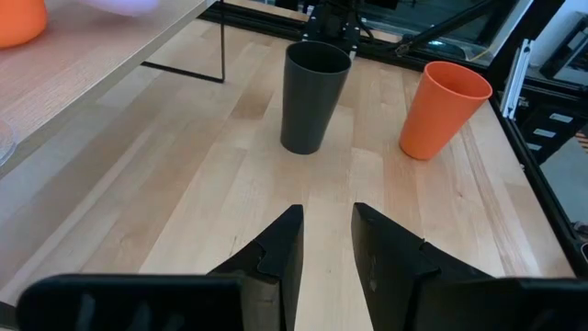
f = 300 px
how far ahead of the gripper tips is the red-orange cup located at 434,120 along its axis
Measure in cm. Approx. 28.8 cm.
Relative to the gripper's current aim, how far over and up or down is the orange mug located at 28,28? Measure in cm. 21.5 cm to the left, 7.9 cm up.
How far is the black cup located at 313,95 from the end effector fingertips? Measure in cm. Approx. 25.4 cm.
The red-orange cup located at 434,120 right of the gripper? Yes.
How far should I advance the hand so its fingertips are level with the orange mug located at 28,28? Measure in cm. Approx. 15.0 cm.
